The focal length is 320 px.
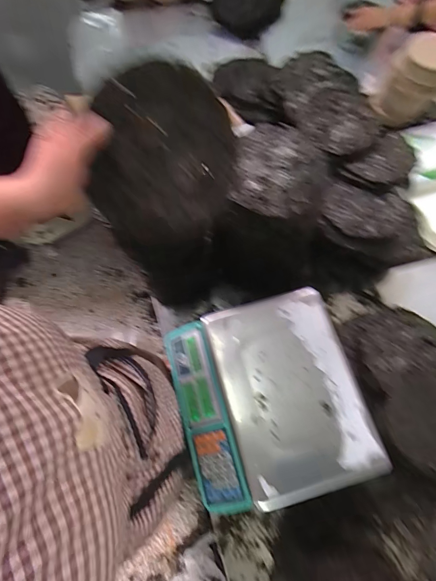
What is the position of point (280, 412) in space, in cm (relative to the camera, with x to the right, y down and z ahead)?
(10.7, 21.0, 54.9)

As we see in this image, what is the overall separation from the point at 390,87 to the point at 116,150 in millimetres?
908

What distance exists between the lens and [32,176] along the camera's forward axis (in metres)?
0.363

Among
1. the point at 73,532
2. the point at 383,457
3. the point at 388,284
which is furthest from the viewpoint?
the point at 388,284

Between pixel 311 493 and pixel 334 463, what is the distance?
0.060m

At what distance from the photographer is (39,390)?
0.743ft

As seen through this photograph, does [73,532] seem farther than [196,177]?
No

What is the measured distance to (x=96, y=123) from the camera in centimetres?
35.4

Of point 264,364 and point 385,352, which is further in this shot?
point 385,352

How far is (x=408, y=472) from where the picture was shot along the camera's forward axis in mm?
661

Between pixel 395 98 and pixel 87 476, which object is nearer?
pixel 87 476

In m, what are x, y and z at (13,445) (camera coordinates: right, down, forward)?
(-0.127, 0.096, 0.191)

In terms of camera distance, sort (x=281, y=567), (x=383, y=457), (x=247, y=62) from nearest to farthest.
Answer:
1. (x=383, y=457)
2. (x=281, y=567)
3. (x=247, y=62)

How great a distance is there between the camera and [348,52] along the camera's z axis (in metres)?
1.123

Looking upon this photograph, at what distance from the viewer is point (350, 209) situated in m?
0.773

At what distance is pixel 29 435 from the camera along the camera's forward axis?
20.1cm

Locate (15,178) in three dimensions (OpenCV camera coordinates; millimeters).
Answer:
(-235, -129, 362)

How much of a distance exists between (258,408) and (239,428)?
0.046 metres

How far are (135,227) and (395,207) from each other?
0.661 m

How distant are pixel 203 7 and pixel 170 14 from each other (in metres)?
0.118

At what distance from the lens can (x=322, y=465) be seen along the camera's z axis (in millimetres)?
528

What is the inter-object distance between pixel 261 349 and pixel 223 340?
72 millimetres

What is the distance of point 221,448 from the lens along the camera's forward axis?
0.556 m
